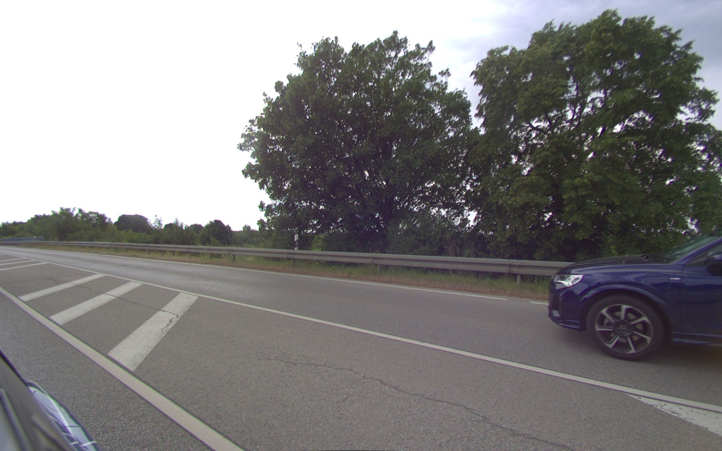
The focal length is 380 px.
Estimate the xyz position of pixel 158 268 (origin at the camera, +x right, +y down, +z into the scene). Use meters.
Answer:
(-8.14, 1.76, 15.49)

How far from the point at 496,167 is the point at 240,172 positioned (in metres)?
10.7

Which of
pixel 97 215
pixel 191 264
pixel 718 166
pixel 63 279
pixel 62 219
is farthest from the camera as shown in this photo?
pixel 97 215

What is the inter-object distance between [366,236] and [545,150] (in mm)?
7553

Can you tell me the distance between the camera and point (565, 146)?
12.0 m

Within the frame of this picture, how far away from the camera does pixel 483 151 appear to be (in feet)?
45.2

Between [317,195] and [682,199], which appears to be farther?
[317,195]

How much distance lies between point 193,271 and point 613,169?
13938mm

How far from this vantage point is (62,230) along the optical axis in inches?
1830

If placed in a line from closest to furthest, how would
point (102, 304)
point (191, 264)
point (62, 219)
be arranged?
point (102, 304), point (191, 264), point (62, 219)

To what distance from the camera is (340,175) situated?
45.5 ft

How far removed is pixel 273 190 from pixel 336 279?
884 cm

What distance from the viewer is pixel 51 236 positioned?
150 feet

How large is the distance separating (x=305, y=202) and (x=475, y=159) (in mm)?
7244

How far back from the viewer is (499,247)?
12553 mm

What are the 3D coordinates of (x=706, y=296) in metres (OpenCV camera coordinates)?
(3.45, 0.69, 3.68)

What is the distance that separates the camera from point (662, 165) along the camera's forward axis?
1189 centimetres

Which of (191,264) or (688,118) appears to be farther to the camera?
(191,264)

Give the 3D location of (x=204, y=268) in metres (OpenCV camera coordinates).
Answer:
(-5.94, 1.71, 14.77)

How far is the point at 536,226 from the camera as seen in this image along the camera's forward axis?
37.8 ft

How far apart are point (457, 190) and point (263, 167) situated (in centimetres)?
842

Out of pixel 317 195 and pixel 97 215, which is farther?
pixel 97 215

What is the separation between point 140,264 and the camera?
17.2m
